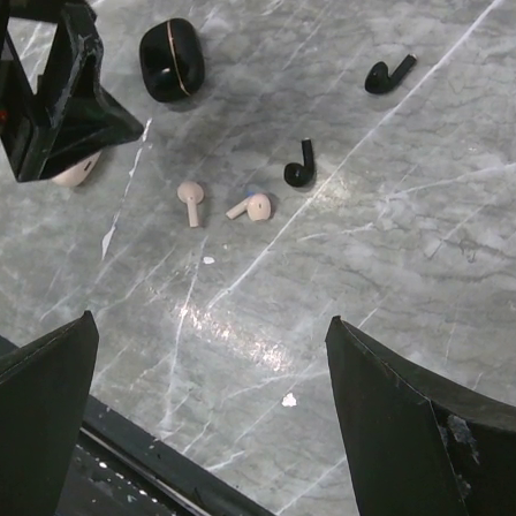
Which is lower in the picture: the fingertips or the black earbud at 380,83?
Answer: In the picture, the fingertips appear lower than the black earbud at 380,83.
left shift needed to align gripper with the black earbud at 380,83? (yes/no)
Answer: no
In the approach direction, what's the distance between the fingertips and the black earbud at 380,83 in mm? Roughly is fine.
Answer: The forward distance from the fingertips along the gripper's axis to the black earbud at 380,83 is 171 millimetres.
